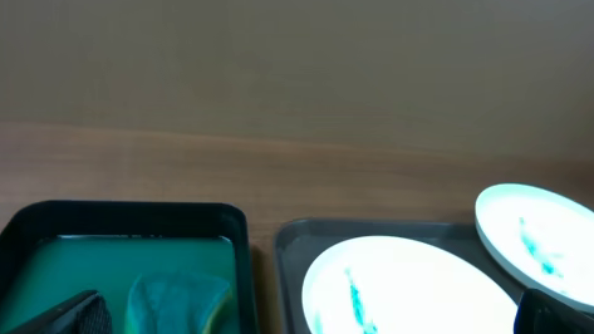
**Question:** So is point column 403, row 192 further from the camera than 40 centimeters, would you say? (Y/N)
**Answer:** Y

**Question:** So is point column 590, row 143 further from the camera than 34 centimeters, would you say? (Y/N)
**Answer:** Y

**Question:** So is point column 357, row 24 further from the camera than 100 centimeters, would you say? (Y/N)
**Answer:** N

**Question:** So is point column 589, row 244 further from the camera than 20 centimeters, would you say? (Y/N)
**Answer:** Y

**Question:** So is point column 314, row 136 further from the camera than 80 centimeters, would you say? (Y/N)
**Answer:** N

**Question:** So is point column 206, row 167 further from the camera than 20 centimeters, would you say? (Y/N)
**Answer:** Y

